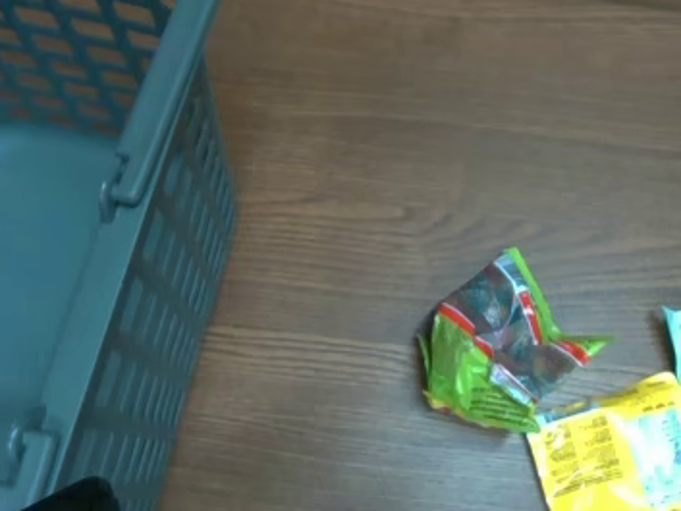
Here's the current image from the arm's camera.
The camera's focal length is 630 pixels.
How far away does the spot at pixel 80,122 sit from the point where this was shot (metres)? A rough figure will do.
Roughly 0.54 metres from the viewpoint.
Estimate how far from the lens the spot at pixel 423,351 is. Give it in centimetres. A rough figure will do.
51 centimetres, roughly.
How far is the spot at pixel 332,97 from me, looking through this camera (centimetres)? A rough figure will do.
Approximately 60 centimetres.
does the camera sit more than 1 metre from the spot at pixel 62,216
No.
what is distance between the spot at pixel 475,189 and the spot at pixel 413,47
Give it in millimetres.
approx 159 millimetres
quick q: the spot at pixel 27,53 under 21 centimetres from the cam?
No.
